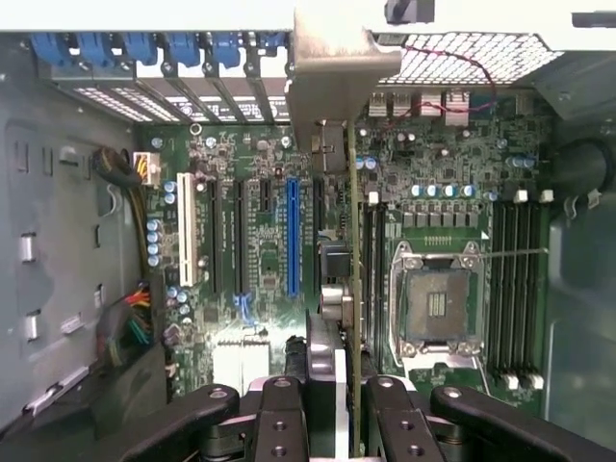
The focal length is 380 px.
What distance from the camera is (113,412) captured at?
20.8cm

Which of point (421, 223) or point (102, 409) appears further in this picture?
point (421, 223)

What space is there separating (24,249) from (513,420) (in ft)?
0.675

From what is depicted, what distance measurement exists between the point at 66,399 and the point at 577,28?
0.298 metres

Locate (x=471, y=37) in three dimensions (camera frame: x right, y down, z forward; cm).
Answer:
(7.3, -8.8, 16.6)

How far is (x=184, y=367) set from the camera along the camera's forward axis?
0.307 metres

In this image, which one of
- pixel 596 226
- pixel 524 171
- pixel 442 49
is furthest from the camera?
pixel 524 171

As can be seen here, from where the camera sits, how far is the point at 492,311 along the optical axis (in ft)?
0.997

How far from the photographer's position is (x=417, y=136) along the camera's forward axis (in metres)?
0.295

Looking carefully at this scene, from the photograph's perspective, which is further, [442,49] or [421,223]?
[421,223]

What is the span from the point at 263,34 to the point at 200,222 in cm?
16.1

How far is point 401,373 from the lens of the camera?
0.306 metres

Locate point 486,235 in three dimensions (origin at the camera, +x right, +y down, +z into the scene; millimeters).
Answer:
(144, 0, 302)

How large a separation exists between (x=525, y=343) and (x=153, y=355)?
290 millimetres

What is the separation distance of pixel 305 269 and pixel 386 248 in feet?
0.217

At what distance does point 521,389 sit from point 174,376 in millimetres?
287

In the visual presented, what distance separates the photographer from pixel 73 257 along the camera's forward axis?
21.6cm

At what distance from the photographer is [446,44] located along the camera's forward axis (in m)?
0.174

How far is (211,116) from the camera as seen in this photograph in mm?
272

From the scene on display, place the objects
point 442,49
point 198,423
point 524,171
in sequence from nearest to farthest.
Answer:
point 198,423 → point 442,49 → point 524,171

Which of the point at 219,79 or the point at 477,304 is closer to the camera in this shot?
the point at 219,79

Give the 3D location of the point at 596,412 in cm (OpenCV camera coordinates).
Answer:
(19.8, 12.1, 25.6)

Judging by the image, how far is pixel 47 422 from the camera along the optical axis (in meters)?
0.174
